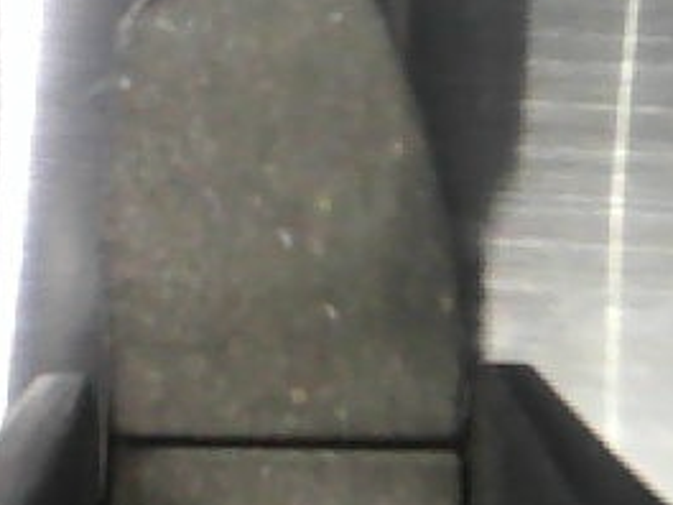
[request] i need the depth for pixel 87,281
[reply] 5.4 inches
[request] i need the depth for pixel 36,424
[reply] 4.1 inches
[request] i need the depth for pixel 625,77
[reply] 5.3 inches
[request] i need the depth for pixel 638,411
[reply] 5.5 inches
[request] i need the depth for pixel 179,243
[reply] 4.6 inches
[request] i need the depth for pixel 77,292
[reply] 5.4 inches
